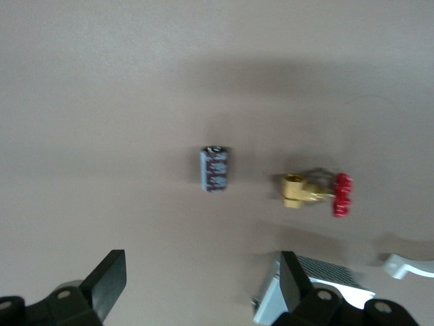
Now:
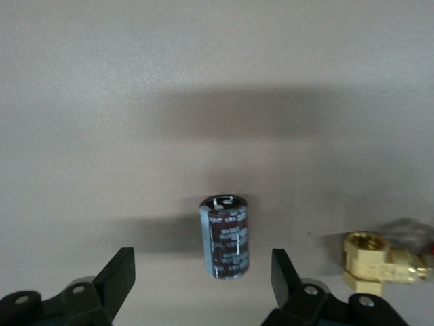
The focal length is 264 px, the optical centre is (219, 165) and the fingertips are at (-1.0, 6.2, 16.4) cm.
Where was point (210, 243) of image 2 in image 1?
[204, 171]
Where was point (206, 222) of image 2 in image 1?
[203, 159]
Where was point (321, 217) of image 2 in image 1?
[271, 163]
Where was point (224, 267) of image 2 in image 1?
[211, 185]
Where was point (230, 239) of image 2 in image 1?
[216, 169]
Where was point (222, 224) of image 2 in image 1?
[212, 160]
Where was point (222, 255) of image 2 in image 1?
[210, 177]
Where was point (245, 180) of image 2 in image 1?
[230, 134]
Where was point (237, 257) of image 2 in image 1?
[219, 179]
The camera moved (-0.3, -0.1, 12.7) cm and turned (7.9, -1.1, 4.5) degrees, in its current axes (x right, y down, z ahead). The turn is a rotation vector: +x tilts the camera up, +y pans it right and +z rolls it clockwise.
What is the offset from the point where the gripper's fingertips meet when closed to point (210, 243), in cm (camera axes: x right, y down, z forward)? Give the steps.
Same point in image 1: (204, 171)
Lens distortion: small
With the camera's turn undone = (204, 171) rotated by (-7.9, 1.1, -4.5) degrees = (211, 209)
Parallax in y = 209 - 243 = -34 px
Pixels from centre = 209 - 165 = 44 px
Depth = (focal length * move down - pixels from centre * move ahead) / parallax = (264 * (-0.1) - 44 * 12.7) / (-34) = (-26.4 - 558.8) / (-34) = -585.2 / (-34) = 17.2 cm
Right of the camera = (x - centre x) * depth / focal length = (210 - 219) * 17.2 / 264 = -0.6 cm
Down from the camera = (y - centre y) * depth / focal length = (243 - 165) * 17.2 / 264 = 5.1 cm
Offset = (right, down, depth) - fingertips = (-0.6, 5.1, 17.2) - (-1.0, 6.2, 16.4) = (0.4, -1.1, 0.8) cm
Between the fingers? maybe
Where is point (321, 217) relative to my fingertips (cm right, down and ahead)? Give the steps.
Same point in image 1: (271, 163)
Lens distortion: small
With the camera's turn undone = (271, 163) rotated by (-7.9, 1.1, -4.5) degrees = (278, 195)
Parallax in x = 278 - 321 = -43 px
Pixels from centre = 278 - 219 = 59 px
Depth = (focal length * move right - pixels from centre * move ahead) / parallax = (264 * (-0.3) - 59 * 12.7) / (-43) = (-79.2 - 749.3) / (-43) = -828.5 / (-43) = 19.3 cm
Right of the camera = (x - centre x) * depth / focal length = (321 - 219) * 19.3 / 264 = 7.5 cm
Down from the camera = (y - centre y) * depth / focal length = (217 - 165) * 19.3 / 264 = 3.8 cm
Offset = (right, down, depth) - fingertips = (7.5, 3.8, 19.3) - (-1.0, 6.2, 16.4) = (8.5, -2.4, 2.9) cm
Between the fingers? no
